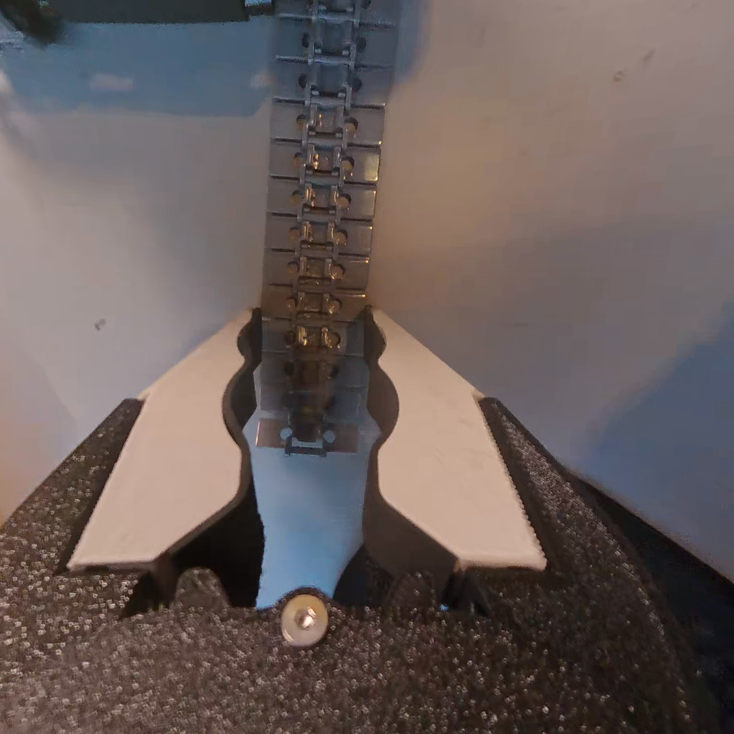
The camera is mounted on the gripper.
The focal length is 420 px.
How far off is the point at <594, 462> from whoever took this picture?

About 175 millimeters.

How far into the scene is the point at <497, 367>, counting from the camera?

About 164 millimeters.

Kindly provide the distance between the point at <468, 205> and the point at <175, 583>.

About 141 millimeters.

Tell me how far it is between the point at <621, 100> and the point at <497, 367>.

About 95 millimeters.

